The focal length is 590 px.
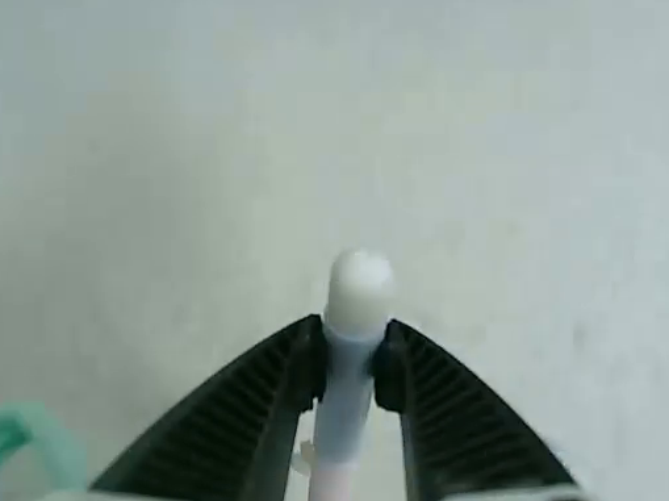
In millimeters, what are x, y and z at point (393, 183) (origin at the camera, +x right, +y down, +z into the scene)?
(33, -37, 327)

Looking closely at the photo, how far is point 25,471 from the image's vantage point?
0.323 m

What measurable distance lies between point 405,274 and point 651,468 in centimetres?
15.7

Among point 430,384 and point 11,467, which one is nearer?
point 430,384

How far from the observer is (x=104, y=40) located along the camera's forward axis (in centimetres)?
35.5

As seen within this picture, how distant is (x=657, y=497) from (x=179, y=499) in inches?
11.41

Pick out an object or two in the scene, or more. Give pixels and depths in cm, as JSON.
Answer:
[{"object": "white pen", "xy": [356, 299], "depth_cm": 12.8}]

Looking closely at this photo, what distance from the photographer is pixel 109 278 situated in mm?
337

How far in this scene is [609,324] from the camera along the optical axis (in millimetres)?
306

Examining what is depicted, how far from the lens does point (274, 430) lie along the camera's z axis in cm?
10.2

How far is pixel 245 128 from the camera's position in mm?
340

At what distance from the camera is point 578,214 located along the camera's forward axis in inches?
12.45

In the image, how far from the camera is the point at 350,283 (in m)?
0.128

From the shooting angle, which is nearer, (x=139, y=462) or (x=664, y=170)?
(x=139, y=462)

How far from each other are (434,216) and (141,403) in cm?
18.5

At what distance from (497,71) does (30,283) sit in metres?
0.285

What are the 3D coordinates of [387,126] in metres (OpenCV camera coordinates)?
(0.030, -0.070, 0.331)

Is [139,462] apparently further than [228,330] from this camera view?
No
